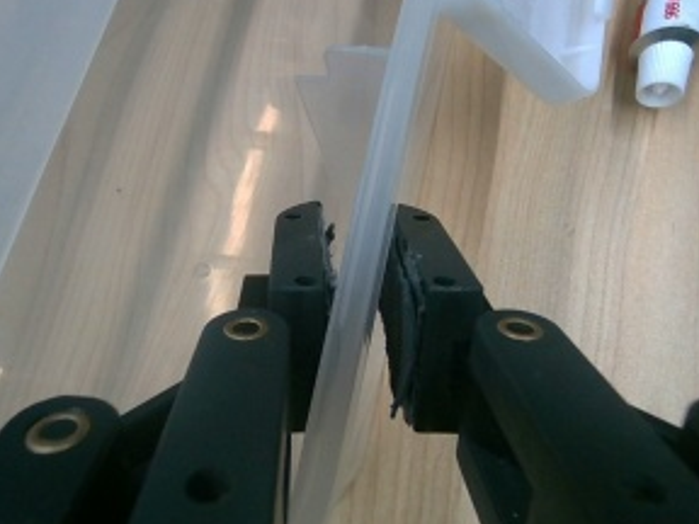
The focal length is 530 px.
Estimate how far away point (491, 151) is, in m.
0.185
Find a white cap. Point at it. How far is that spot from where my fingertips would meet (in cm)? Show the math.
Where the fingertips would meet: pixel (362, 266), depth ~ 11.2 cm
White cap: pixel (663, 66), depth ~ 16.4 cm
Ahead = object depth - fingertip depth = 16.4 - 11.2 = 5.2 cm
Right of the fingertips ~ 9.9 cm
Down from the fingertips ~ -6.2 cm
Straight-line distance = sqrt(ahead**2 + right**2 + down**2) = sqrt(5.2**2 + 9.9**2 + (-6.2)**2) = 12.8 cm
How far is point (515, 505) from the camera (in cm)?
6.7
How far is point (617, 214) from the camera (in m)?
0.170
